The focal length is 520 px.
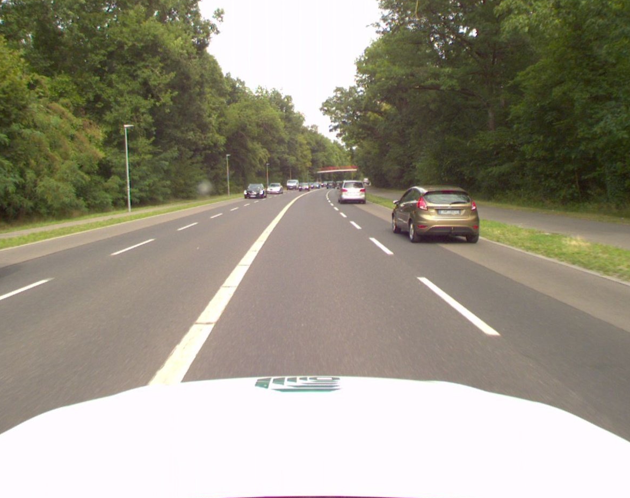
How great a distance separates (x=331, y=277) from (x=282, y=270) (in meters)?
1.07

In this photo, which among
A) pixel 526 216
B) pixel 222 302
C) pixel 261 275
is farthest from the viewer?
pixel 526 216

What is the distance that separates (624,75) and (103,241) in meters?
20.3

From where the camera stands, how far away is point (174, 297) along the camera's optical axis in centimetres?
704

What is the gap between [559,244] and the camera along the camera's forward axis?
1210 cm

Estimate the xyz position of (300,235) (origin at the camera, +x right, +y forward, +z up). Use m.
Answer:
(-0.45, 14.96, 0.41)

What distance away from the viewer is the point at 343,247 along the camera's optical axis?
12.5m

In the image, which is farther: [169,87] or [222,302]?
[169,87]

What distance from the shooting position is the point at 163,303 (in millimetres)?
6681

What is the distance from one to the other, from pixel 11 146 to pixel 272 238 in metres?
17.3

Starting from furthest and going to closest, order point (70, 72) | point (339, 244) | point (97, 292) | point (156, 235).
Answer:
point (70, 72)
point (156, 235)
point (339, 244)
point (97, 292)

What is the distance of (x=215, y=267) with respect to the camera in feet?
31.0

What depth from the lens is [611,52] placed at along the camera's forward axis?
17.4m

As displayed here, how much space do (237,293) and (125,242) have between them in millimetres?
7413

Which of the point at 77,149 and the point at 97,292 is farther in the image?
the point at 77,149

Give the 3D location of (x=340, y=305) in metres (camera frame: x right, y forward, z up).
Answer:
(0.29, 6.54, -0.66)

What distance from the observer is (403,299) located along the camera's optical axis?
689 cm

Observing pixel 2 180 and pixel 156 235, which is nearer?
pixel 156 235

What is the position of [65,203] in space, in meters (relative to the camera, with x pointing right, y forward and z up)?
(-12.10, 24.52, 2.19)

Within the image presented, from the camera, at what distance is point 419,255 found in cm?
1106

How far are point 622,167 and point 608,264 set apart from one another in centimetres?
1339

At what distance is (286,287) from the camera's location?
25.1 ft

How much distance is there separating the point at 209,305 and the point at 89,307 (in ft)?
4.82
